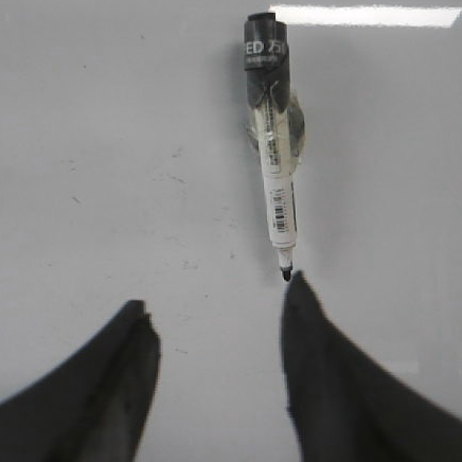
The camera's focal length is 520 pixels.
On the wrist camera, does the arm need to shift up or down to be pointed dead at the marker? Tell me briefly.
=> Up, in its own frame.
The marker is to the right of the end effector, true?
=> yes
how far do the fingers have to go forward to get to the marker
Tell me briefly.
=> Approximately 14.6 cm.
